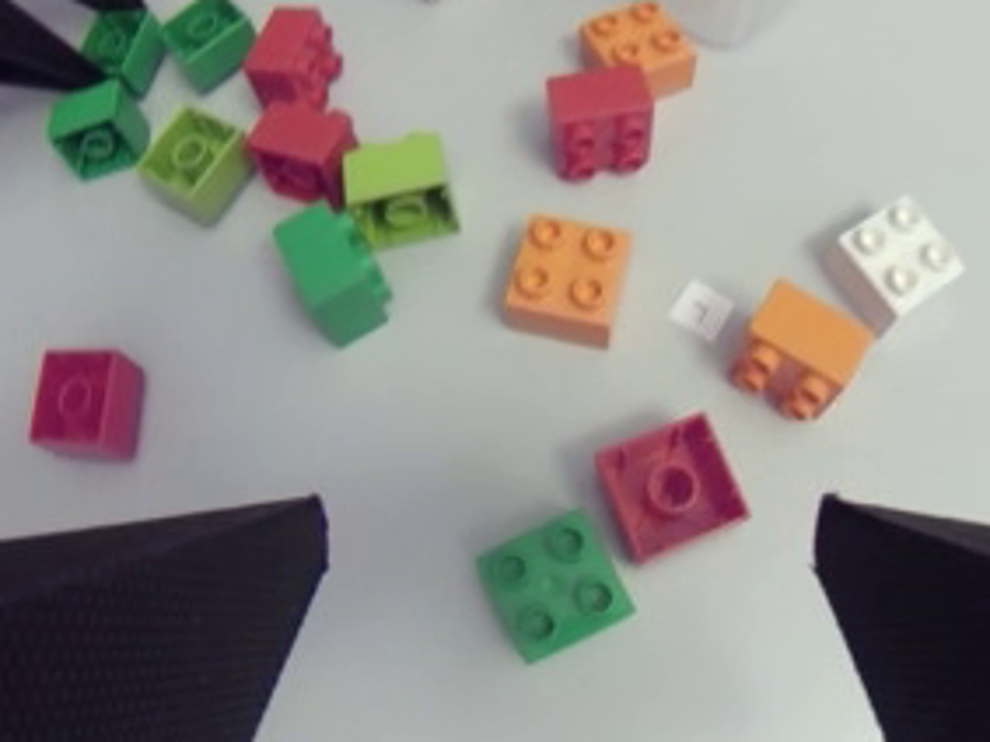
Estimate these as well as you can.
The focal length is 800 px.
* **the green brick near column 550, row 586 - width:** 0.032 m
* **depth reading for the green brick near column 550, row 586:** 0.195 m
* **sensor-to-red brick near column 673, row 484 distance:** 0.211 m
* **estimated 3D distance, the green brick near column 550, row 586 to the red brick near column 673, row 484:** 0.043 m
